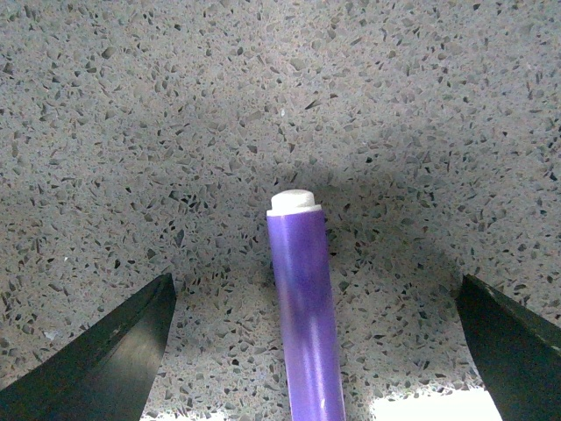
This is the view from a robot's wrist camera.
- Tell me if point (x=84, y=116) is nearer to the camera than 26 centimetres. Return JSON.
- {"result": true}
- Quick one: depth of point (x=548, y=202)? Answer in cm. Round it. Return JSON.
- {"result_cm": 10}
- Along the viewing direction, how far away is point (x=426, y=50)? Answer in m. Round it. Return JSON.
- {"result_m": 0.10}
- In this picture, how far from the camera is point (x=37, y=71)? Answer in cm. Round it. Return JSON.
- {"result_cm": 11}
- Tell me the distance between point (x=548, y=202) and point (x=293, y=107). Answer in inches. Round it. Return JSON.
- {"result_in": 3}
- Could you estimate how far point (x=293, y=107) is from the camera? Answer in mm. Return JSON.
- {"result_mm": 105}
